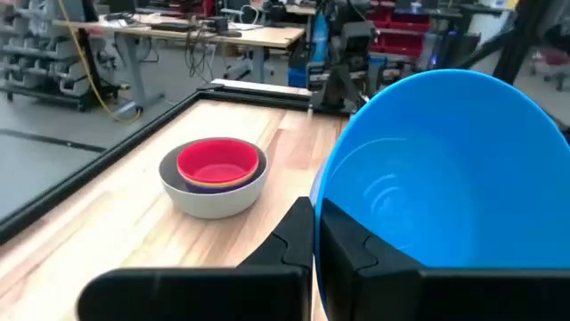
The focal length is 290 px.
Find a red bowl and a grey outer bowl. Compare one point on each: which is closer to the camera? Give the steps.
Red bowl: at (218, 160), depth ~ 49.2 cm
Grey outer bowl: at (220, 205), depth ~ 39.4 cm
Comparison: 39.4 < 49.2
Answer: grey outer bowl
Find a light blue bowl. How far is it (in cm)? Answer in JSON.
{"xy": [446, 174], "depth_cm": 14.6}
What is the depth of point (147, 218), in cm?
41.6
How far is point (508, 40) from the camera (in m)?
0.627
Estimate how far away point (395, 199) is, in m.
0.143
